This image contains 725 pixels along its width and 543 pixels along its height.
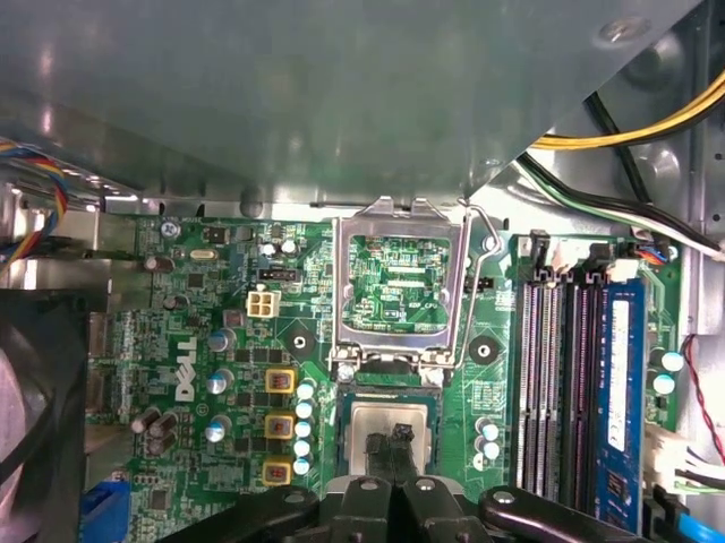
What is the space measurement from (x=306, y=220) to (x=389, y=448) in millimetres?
97

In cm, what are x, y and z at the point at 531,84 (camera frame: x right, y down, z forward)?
(2.8, -3.1, 7.2)

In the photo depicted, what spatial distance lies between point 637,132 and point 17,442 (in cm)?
20.6

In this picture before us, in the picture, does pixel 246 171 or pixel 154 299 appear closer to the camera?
pixel 246 171

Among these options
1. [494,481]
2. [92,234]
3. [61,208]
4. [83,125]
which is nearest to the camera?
[83,125]

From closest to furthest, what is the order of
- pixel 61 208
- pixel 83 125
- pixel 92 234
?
pixel 83 125, pixel 61 208, pixel 92 234

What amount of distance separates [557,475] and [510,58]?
0.562ft

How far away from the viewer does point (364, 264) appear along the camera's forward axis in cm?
18.4

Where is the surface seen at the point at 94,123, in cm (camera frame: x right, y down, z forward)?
(-6.1, -3.5, 10.2)

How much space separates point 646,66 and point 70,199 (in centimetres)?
24.8

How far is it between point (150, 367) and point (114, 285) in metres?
0.043

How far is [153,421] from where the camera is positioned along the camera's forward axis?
0.585 ft

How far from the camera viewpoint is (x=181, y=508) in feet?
0.598

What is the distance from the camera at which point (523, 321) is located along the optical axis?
181mm

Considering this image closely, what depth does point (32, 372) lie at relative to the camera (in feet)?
0.395

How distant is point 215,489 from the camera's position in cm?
18.2

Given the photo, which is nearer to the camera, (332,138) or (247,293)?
(332,138)

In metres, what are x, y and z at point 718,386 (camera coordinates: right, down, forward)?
(0.159, 0.048, 0.197)

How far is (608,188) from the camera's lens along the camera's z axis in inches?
7.64

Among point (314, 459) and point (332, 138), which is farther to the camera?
point (314, 459)

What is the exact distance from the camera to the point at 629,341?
15.7 centimetres

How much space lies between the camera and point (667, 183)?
0.636ft

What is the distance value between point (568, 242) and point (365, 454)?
11.1cm
